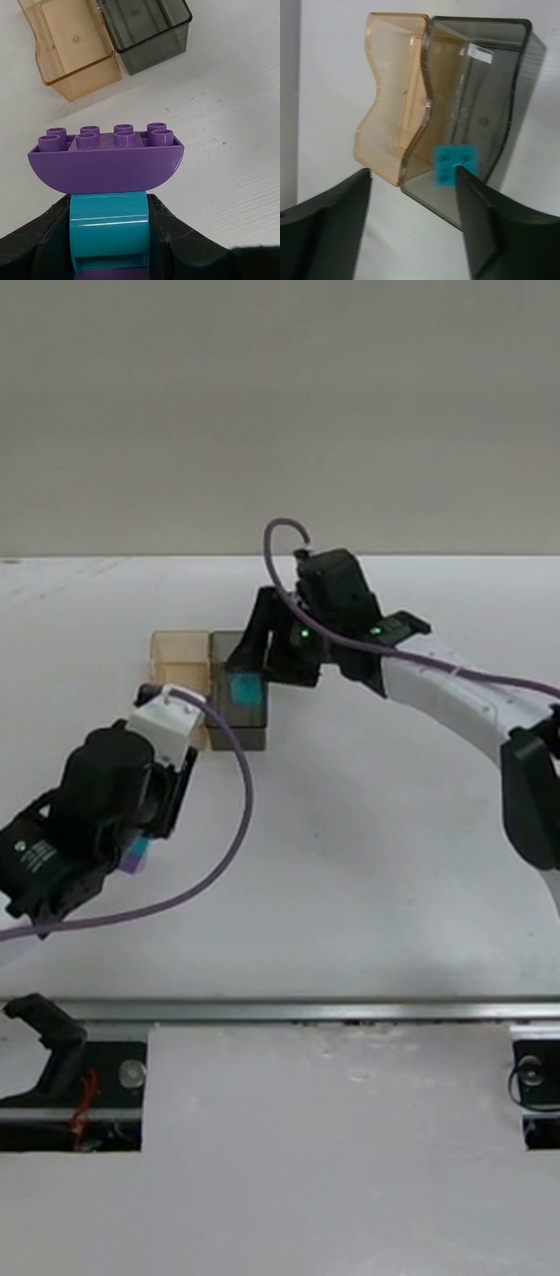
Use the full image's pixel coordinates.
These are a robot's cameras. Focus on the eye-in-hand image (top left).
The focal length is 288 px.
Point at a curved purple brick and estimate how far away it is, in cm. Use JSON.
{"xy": [107, 156], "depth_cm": 11.5}
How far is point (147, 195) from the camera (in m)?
0.14
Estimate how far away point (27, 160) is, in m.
0.35
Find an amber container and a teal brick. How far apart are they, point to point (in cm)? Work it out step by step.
Amber container: pixel (70, 47), depth: about 35.8 cm
Teal brick: pixel (108, 230), depth: about 11.2 cm
Gap across the image: about 18.6 cm
Depth gap = 35.8 - 11.2 = 24.6 cm
Straight-line distance = sqrt(gap across the image^2 + depth gap^2) = sqrt(18.6^2 + 24.6^2) = 30.8 cm
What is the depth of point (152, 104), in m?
0.33
